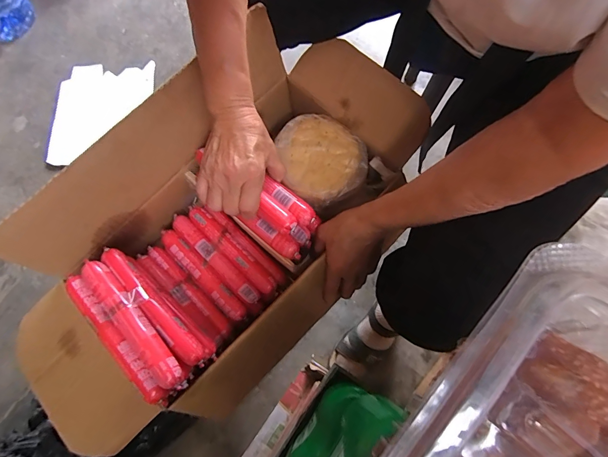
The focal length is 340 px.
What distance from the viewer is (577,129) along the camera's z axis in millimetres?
222

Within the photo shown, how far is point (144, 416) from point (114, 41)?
3.351 feet

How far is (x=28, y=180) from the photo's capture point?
0.86 metres

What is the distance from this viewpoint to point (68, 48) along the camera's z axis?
39.54 inches

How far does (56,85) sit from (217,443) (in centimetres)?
102.3

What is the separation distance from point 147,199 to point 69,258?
11.3cm

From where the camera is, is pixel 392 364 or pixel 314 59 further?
pixel 392 364

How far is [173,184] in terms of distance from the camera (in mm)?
461

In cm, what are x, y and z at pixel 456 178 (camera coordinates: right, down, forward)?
(13.4, -4.4, 29.9)

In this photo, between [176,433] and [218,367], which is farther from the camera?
[176,433]

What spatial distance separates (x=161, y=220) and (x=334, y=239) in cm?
26.9

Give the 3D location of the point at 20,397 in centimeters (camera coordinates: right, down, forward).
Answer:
(-57.4, 34.2, 69.0)

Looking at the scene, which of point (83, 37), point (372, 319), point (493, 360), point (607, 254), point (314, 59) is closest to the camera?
point (493, 360)

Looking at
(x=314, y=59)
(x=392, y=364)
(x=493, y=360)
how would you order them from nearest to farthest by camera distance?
(x=493, y=360) < (x=314, y=59) < (x=392, y=364)

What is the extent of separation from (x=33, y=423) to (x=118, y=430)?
42.2 centimetres

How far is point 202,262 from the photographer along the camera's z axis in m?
0.47

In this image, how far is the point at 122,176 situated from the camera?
394 mm

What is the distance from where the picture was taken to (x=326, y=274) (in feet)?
1.41

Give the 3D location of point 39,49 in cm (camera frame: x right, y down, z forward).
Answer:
(-79.0, -53.4, 102.0)

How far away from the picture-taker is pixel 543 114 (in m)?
0.24

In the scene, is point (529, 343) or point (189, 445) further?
point (189, 445)

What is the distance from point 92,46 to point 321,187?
94.5cm

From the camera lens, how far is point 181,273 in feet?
1.58
